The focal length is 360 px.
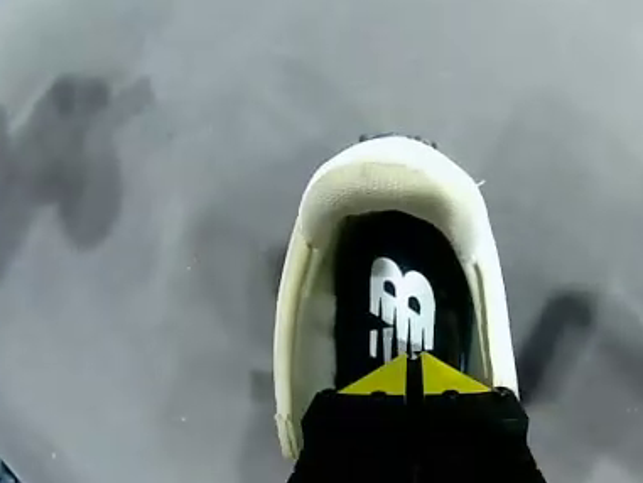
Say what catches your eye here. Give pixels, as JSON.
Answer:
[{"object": "black insole", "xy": [372, 262]}]

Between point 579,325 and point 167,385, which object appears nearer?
point 579,325

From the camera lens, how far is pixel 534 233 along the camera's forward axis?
0.18 meters

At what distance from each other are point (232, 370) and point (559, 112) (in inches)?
10.07

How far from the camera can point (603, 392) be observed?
0.16 meters

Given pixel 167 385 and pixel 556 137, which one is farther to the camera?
pixel 167 385

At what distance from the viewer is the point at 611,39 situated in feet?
0.57

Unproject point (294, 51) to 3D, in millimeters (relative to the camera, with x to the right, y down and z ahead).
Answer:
(-23, -119, 206)

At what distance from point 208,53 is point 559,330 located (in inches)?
11.31

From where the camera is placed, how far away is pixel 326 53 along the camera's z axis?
0.20m

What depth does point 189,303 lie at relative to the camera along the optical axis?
202 millimetres

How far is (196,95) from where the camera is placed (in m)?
0.21

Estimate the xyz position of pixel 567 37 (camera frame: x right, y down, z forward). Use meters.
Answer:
(0.167, -0.149, 0.181)

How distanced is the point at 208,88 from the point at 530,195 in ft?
0.69

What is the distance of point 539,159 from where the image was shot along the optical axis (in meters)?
0.18

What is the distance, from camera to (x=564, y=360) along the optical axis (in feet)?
0.55

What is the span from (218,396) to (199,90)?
188 mm

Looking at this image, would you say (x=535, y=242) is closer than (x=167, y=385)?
Yes
